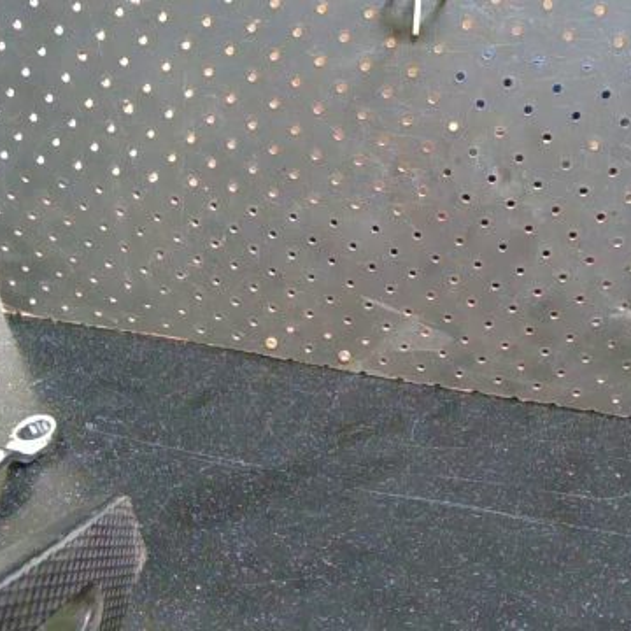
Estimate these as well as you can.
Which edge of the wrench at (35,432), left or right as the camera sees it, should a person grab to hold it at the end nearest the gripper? right
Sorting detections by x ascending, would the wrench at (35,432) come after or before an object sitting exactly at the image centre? before
